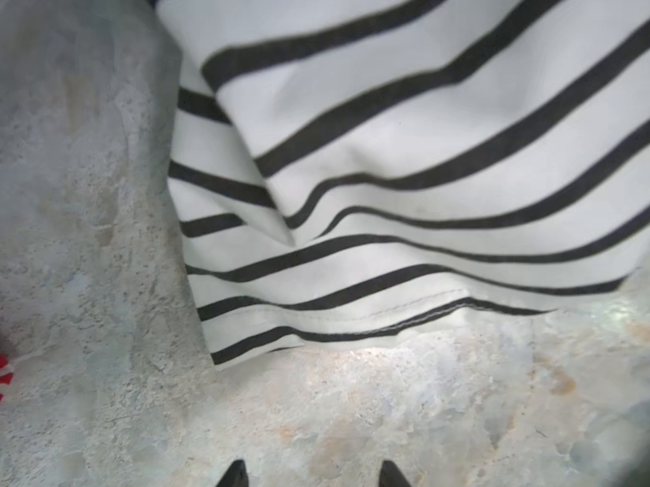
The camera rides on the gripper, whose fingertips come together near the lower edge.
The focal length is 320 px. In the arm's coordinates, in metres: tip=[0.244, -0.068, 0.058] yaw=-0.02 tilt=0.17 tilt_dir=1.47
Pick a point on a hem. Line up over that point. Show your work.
Hem: pixel (356, 320)
Going straight down, the gripper lands at: (307, 368)
Gap right in the image ≈ 0.019 m
Gap up in the image ≈ 0.026 m
Image right, in the arm's axes = (cos(yaw), sin(yaw)) = (cos(-0.02), sin(-0.02)) = (1.000, -0.020)
Image up, in the arm's axes = (-sin(yaw), cos(yaw)) = (0.020, 1.000)
Move = gap right · image right + gap up · image up = 0.019 · (1.000, -0.020) + 0.026 · (0.020, 1.000) = (0.020, 0.026) m
Target = tip + move = (0.244, -0.068) + (0.020, 0.026) = (0.264, -0.042) m
Length of the move = √(0.020² + 0.026²) = 0.033 m
Lined up before moving (within 0.02 m)? 0.033 ≥ 0.02, so no
